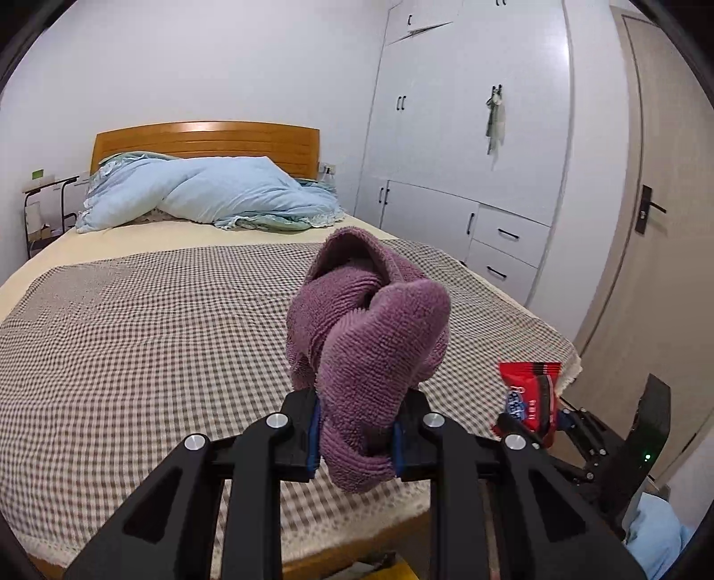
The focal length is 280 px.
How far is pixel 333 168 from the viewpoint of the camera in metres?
2.017

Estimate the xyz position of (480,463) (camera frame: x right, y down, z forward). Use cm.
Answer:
(3.6, 4.6, 6.2)

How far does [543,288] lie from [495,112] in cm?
89.2

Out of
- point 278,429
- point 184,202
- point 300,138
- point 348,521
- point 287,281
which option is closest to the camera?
point 278,429

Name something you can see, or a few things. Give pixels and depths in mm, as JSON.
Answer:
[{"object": "blue duvet", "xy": [210, 192], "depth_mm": 1028}, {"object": "checked bedspread", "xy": [147, 321], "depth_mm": 411}, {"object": "bunched purple towel", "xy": [375, 330], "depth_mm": 78}]

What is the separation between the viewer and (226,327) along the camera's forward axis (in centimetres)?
44.9

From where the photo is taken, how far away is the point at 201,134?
1.401 m

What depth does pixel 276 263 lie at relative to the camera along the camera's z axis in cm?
75.2

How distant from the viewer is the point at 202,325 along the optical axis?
0.441 metres

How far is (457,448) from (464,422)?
1.079 ft

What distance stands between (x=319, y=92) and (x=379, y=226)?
1.217 meters

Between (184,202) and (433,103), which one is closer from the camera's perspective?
(184,202)

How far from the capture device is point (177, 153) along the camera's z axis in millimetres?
1368

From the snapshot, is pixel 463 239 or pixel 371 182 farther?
pixel 371 182

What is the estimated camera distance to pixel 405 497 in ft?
0.787

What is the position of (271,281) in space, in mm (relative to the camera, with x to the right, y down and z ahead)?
(-201, -49, 653)

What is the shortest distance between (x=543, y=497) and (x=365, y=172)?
236.8cm

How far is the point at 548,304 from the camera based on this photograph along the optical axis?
1.000 m
